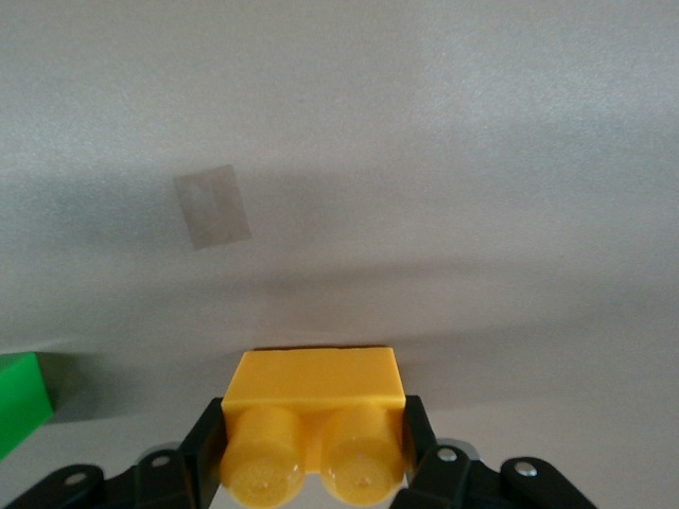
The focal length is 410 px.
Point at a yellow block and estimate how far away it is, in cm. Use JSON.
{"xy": [319, 410], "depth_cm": 14.0}
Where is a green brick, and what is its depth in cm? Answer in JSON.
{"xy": [24, 400], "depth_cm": 16.7}
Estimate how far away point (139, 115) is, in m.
0.15
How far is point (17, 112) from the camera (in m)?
0.15
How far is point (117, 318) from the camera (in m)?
0.17
